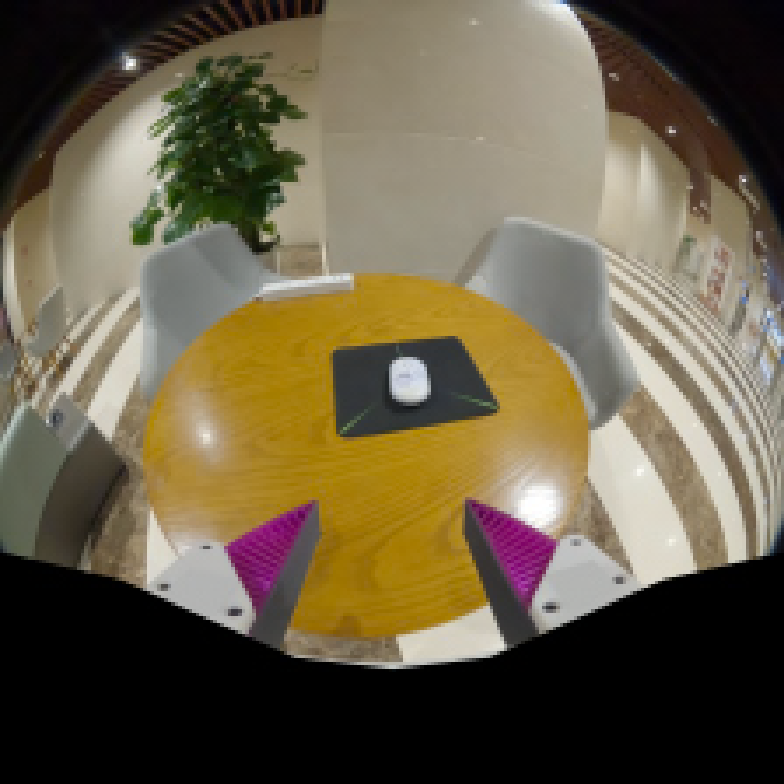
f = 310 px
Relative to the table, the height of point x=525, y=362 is 0.0 cm.
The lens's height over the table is 34.5 cm.
